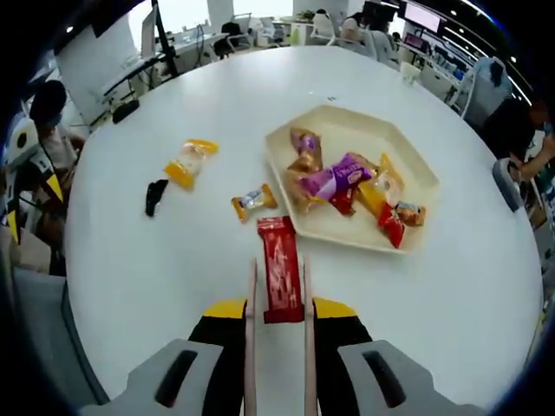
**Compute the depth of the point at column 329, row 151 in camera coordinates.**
21.4 centimeters.

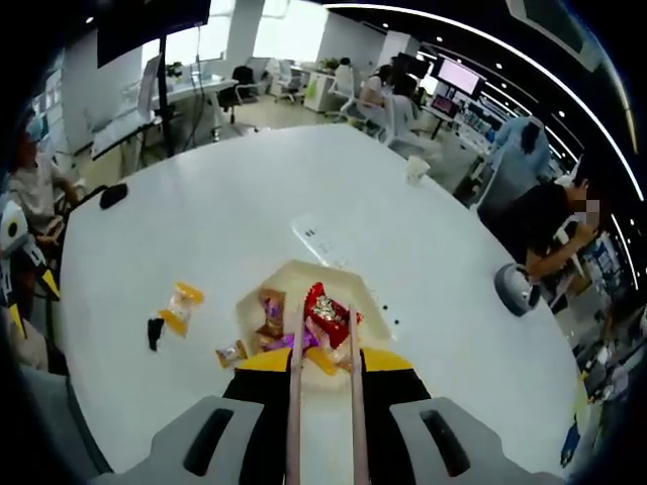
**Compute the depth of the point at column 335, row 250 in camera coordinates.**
40.3 centimeters.

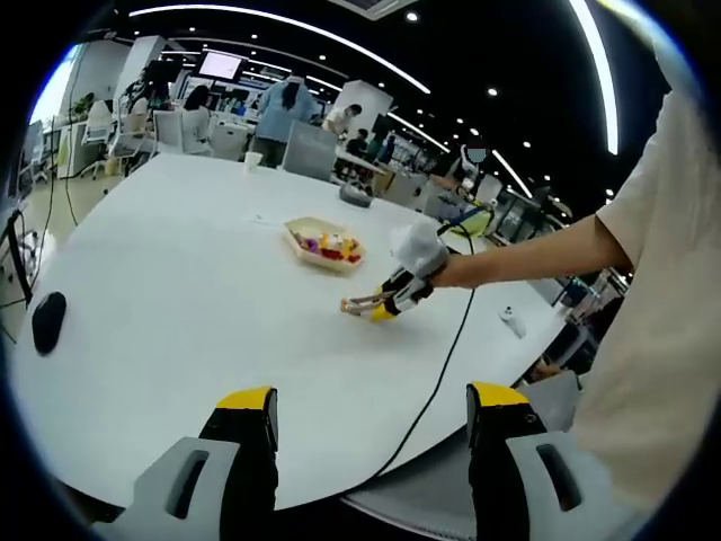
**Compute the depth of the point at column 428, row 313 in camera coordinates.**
54.9 centimeters.

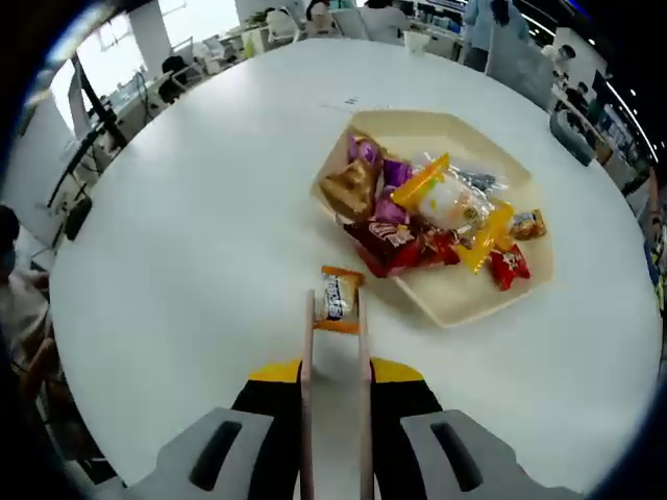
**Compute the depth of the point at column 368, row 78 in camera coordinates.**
29.0 centimeters.

